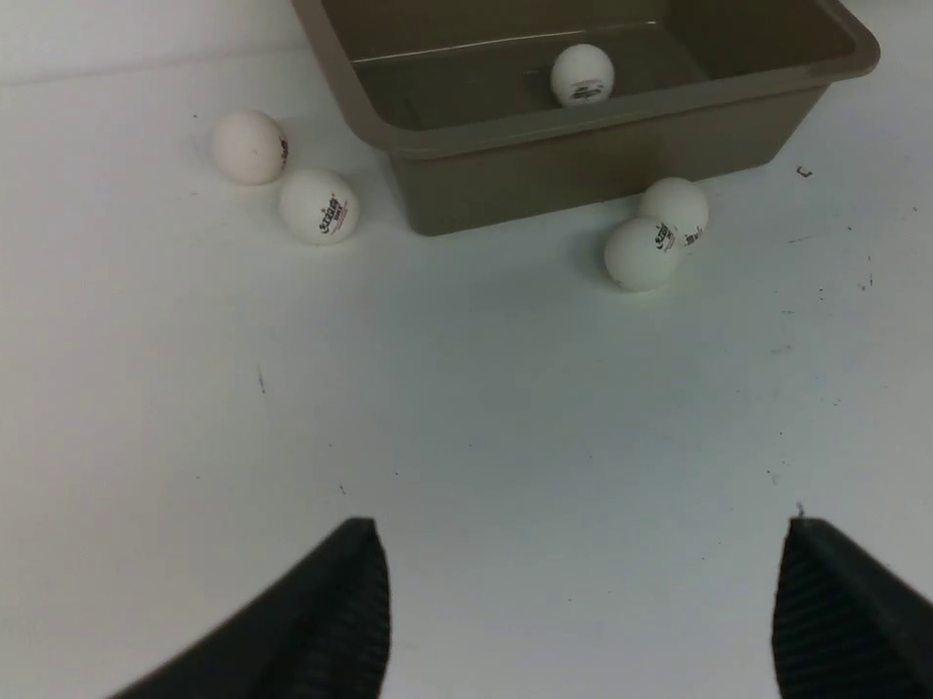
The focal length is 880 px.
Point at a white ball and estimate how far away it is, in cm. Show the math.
Location: (317, 205)
Endpoints: (280, 199), (358, 215)
Size in the image = √((358 − 280)² + (215 − 199)²) = 80 px
Actual size ≈ 4.0 cm
Depth = focal length × actual size ÷ size in the image = 880 × 4.0 ÷ 80 = 44.0 cm
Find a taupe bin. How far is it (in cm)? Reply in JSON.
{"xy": [447, 105], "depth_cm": 55.6}
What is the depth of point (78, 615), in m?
0.334
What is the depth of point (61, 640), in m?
0.327
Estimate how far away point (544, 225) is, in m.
0.503
